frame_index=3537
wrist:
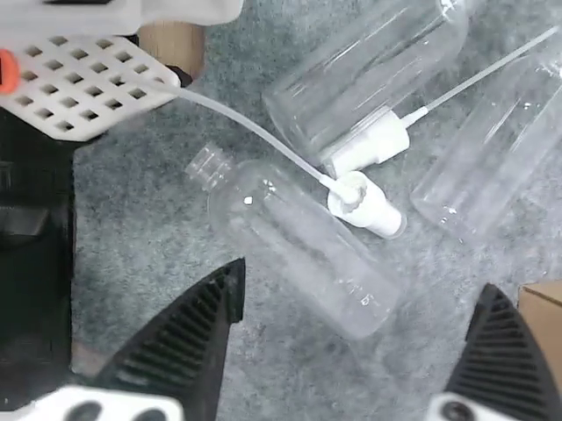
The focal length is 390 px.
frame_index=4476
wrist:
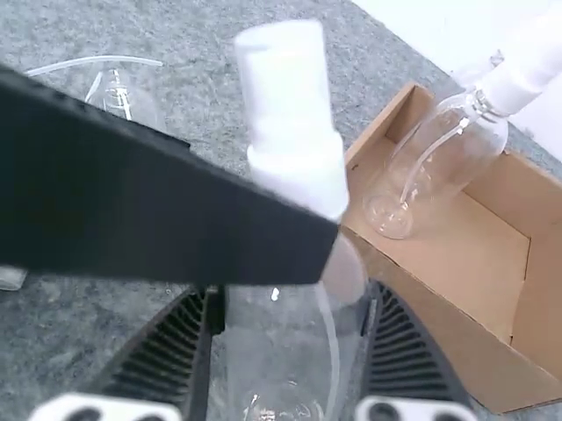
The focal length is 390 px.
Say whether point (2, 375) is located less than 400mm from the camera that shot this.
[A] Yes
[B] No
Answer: A
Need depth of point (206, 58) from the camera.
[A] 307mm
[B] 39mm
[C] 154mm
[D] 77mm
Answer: A
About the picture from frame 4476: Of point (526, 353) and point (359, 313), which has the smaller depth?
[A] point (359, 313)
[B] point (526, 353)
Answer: A
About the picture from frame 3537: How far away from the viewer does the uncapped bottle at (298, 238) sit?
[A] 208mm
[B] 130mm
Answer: A
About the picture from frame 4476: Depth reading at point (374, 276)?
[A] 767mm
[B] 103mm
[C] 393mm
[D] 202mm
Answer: D
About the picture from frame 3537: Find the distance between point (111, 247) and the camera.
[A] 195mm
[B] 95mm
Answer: A
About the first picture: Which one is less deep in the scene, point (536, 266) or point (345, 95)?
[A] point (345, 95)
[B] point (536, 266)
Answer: A
